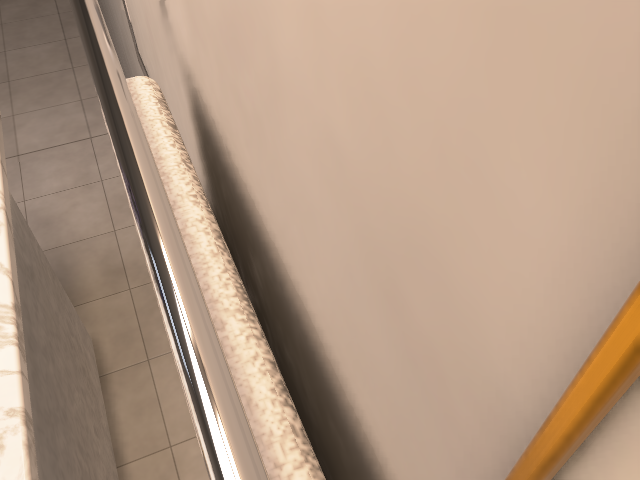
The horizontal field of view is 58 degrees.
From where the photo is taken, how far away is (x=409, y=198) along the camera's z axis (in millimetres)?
196

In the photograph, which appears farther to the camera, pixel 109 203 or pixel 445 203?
pixel 109 203

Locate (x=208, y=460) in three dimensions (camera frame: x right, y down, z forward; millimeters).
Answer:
(-52, 103, 272)

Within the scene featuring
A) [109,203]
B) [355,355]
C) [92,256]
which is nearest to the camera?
[355,355]

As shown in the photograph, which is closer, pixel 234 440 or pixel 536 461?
pixel 536 461

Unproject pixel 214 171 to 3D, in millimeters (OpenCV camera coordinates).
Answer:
(-119, -78, 659)

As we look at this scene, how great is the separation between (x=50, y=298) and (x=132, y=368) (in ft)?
1.493

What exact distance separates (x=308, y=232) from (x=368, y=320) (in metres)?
0.079

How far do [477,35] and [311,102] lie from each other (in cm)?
13.5

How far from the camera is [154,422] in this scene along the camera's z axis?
170.0 centimetres

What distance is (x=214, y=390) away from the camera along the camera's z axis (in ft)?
0.948

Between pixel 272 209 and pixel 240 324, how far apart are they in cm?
8.5

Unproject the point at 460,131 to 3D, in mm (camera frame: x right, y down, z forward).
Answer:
(37, -29, 154)

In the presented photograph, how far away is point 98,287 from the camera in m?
2.024

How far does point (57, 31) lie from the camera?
3.165 meters

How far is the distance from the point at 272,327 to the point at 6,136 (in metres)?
2.445

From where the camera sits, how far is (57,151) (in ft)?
8.213

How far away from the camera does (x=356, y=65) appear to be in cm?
20.4

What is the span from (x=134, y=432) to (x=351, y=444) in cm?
145.2

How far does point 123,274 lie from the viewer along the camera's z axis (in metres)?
2.061

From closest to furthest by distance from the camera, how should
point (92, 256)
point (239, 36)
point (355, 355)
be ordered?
point (355, 355) → point (239, 36) → point (92, 256)

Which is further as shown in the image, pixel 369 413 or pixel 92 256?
pixel 92 256

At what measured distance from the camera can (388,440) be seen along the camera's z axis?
0.312m
